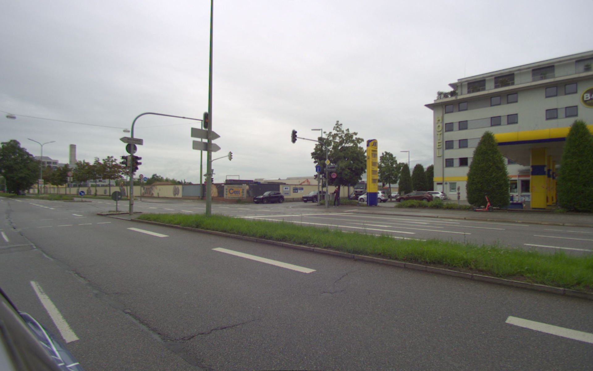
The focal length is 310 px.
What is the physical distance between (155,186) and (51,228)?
4711cm

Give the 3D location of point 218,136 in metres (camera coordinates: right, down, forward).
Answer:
(-2.89, -1.84, 12.13)

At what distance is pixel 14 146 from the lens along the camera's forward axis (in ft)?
199

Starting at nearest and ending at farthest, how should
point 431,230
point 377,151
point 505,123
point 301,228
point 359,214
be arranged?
point 301,228, point 431,230, point 359,214, point 377,151, point 505,123

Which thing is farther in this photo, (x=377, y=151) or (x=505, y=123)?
(x=505, y=123)

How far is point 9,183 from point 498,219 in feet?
261

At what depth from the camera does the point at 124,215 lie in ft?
54.9

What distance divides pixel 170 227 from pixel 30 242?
4005 mm

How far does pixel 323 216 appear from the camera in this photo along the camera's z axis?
18.0 meters

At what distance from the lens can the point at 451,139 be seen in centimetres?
4732

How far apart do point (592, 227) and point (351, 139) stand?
67.6 feet

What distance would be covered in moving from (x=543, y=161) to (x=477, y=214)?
10376mm

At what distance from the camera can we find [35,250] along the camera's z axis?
742 cm

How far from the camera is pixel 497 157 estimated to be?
21.2m

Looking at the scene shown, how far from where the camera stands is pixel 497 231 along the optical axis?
11098 mm

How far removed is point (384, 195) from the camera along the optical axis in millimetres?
41233

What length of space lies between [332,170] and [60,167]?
78.5 metres

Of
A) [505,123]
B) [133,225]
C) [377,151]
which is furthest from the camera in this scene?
[505,123]

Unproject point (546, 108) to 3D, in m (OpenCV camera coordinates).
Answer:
(32.91, -9.48, 39.77)

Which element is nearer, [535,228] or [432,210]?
[535,228]

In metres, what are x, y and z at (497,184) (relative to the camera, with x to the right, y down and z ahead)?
(13.90, 0.01, 20.82)

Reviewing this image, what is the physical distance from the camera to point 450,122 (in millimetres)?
47613

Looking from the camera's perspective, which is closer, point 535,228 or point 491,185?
point 535,228
